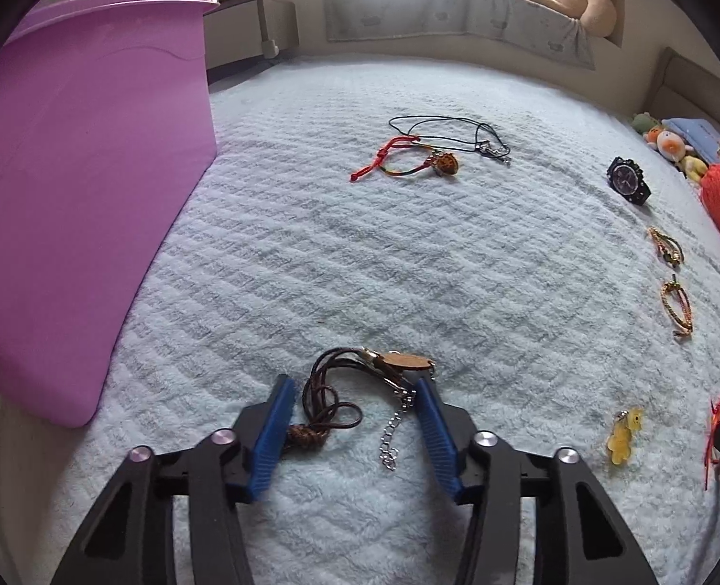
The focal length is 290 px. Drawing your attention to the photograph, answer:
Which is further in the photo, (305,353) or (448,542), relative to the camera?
(305,353)

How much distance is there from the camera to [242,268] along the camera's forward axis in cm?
15.8

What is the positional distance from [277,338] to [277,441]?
54 mm

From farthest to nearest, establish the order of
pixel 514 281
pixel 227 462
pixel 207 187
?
1. pixel 207 187
2. pixel 514 281
3. pixel 227 462

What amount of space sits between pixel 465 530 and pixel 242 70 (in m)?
1.06

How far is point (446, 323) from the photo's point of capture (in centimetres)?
13.3

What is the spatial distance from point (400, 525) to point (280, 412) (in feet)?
0.20

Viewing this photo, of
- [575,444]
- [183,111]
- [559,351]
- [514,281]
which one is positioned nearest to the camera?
[575,444]

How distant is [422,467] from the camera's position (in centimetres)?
9.2

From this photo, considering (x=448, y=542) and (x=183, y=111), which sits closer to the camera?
(x=448, y=542)

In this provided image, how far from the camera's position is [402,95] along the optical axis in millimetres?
380

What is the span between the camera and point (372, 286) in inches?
5.81

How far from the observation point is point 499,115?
1.128ft

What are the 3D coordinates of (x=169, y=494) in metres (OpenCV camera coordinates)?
(-0.056, 0.058, 0.056)

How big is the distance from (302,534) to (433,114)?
413mm

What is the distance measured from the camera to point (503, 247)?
166 mm

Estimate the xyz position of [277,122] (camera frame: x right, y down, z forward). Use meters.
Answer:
(-0.101, -0.211, 0.308)

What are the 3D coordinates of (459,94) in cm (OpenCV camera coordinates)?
(17.6, -35.2, 41.1)

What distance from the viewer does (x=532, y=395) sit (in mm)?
107

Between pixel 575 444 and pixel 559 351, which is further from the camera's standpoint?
pixel 559 351

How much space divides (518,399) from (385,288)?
8.3cm

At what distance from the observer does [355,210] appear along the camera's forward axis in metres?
0.19

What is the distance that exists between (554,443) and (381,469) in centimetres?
7.5
